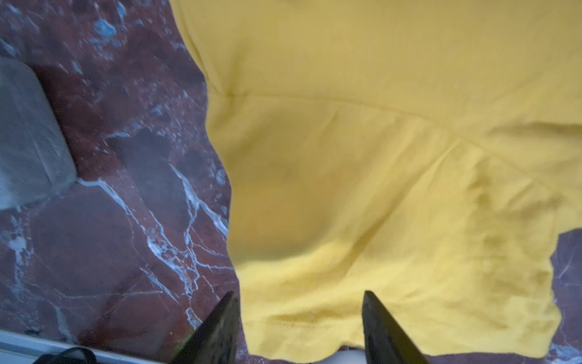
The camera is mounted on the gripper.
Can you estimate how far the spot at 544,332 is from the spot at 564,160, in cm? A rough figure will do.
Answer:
around 9 cm
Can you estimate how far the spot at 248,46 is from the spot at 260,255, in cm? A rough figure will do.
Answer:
around 10 cm
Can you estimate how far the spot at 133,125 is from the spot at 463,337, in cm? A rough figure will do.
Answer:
around 23 cm
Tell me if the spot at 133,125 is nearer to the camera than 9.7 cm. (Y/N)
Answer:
N
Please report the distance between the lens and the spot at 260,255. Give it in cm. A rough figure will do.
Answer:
around 13 cm
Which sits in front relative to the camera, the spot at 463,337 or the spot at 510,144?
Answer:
the spot at 510,144
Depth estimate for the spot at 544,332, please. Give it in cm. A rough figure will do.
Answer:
around 13 cm
